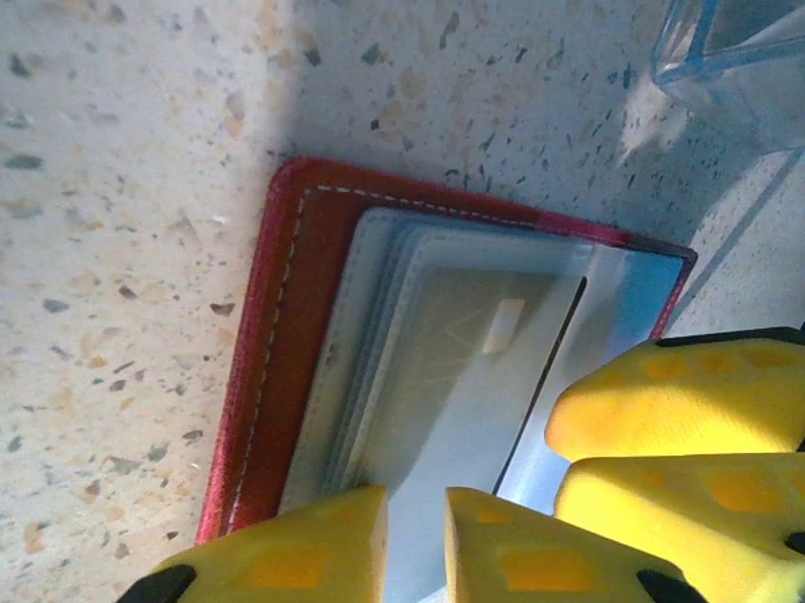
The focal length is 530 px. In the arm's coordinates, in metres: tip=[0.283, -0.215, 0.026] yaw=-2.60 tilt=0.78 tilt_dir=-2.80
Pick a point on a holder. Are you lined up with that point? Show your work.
Holder: pixel (267, 349)
Going straight down, the gripper lands at: (388, 490)
Offset right in the image ≈ -0.016 m
Offset up in the image ≈ 0.040 m
Image right, in the arm's axes = (cos(yaw), sin(yaw)) = (cos(-2.60), sin(-2.60)) = (-0.857, -0.516)
Image up, in the arm's axes = (-sin(yaw), cos(yaw)) = (0.516, -0.857)
Move = offset right × image right + offset up × image up = -0.016 × (-0.857, -0.516) + 0.040 × (0.516, -0.857) = (0.034, -0.026) m
Target = tip + move = (0.283, -0.215) + (0.034, -0.026) = (0.317, -0.241) m
Distance to move = √(0.034² + (-0.026)²) = 0.043 m
Lined up (within 0.02 m)? 0.043 ≥ 0.02, so no
